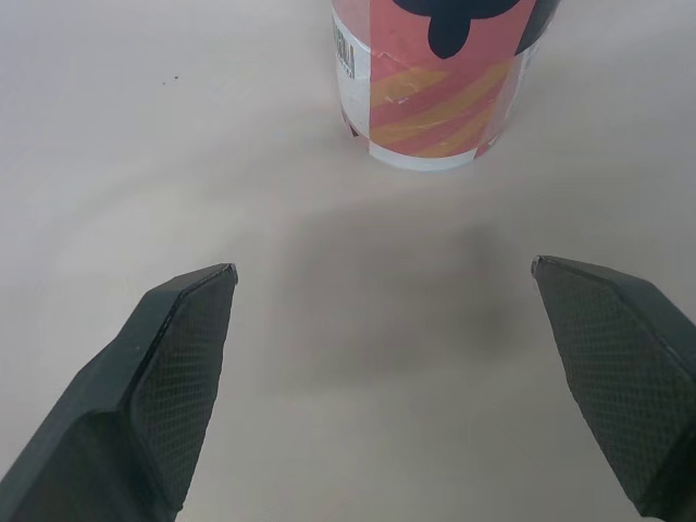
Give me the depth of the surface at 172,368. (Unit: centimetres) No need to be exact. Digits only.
7
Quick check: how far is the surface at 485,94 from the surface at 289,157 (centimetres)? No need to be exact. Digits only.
7
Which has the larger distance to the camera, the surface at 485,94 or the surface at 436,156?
surface at 436,156
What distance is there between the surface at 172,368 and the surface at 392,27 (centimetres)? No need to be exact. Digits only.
9
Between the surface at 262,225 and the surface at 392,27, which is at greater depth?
surface at 262,225
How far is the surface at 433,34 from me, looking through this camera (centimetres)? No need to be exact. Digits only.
10
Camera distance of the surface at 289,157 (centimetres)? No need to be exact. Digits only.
16
